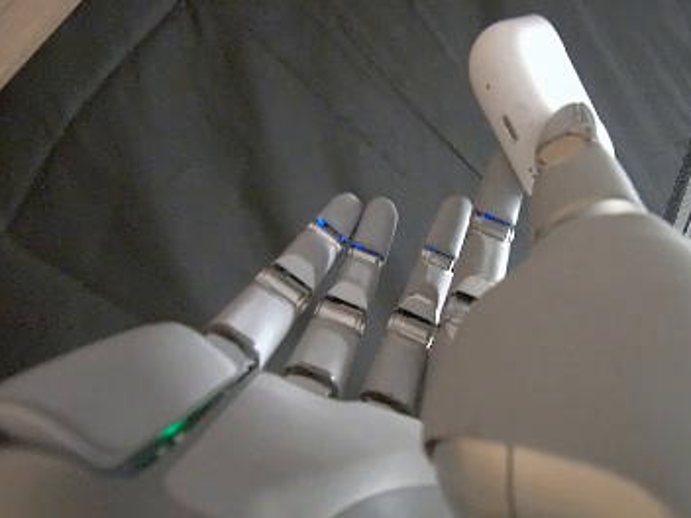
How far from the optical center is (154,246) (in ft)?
1.525

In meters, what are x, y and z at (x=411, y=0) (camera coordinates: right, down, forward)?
(0.093, -0.312, 0.605)

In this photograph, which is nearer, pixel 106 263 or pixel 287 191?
pixel 106 263

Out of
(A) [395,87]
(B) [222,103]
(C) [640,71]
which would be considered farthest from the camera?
(C) [640,71]

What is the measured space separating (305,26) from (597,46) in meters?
0.514

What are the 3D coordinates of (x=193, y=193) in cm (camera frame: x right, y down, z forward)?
(-14.9, -5.8, 48.2)

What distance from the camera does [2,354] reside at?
42.3cm

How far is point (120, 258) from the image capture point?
455 mm

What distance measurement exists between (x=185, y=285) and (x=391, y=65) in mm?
353

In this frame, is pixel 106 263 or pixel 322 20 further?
pixel 322 20

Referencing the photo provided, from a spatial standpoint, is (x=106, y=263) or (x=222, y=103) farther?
(x=222, y=103)

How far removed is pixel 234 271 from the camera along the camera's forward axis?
0.486 m

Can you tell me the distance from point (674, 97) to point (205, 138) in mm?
849

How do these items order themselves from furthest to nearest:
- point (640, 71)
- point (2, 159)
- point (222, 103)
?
point (640, 71) > point (222, 103) > point (2, 159)

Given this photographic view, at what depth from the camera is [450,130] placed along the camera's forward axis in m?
0.601

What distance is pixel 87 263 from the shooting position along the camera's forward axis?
1.466 feet

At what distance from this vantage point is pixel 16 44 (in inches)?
16.77

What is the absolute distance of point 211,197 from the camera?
0.488 meters

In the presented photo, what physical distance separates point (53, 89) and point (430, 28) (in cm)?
43.2

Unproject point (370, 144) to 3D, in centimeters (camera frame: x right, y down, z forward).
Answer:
(3.5, -12.8, 55.4)

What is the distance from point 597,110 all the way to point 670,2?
1.071 feet

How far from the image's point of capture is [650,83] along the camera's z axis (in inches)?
30.15

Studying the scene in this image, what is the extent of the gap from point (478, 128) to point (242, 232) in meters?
0.355
